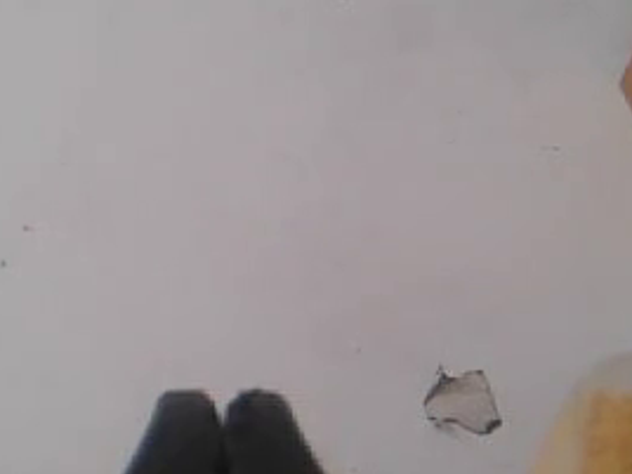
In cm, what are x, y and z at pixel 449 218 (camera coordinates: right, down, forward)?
(4.4, -0.6, 39.0)

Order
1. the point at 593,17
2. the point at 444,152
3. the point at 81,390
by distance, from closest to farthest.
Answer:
the point at 81,390 < the point at 444,152 < the point at 593,17

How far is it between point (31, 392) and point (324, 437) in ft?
0.26

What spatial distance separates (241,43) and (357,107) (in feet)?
0.17

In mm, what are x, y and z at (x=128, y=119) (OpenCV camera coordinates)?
(-64, -41, 394)

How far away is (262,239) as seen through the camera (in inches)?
14.37

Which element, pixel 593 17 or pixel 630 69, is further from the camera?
pixel 593 17

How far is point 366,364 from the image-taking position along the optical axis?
33.7 cm

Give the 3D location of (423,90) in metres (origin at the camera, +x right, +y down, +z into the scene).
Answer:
(0.040, -0.055, 0.439)

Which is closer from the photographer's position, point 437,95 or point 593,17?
point 437,95

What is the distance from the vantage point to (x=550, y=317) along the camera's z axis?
0.37 m

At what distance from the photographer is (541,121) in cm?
43.9

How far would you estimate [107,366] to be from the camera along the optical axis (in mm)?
316

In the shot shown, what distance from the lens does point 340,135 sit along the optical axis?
0.41 metres

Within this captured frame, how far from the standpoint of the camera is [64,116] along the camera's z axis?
15.29 inches

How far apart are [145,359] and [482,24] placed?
230mm

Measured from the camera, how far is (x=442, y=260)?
1.229 feet

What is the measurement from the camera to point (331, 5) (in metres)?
0.47

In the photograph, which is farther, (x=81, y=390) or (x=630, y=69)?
(x=630, y=69)

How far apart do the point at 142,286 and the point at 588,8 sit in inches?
10.16

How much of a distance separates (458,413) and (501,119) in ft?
0.47

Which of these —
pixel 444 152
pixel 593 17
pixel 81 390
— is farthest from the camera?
pixel 593 17

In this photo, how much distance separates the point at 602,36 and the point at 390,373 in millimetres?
218
